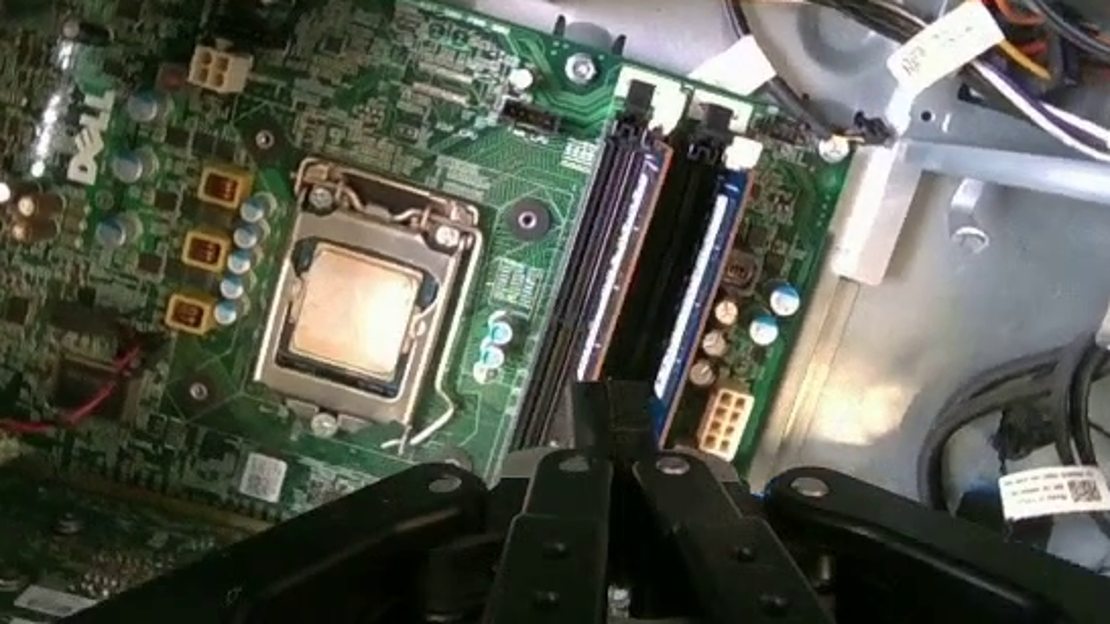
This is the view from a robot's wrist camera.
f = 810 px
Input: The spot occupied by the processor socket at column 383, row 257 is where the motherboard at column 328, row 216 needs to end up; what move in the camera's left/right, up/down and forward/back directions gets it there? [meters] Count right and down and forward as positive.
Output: [0.015, 0.011, 0.001]
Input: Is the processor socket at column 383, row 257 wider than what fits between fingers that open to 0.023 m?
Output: Yes.
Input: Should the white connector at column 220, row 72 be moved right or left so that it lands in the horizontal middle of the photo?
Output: right
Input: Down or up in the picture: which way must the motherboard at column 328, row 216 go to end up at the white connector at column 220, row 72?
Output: up
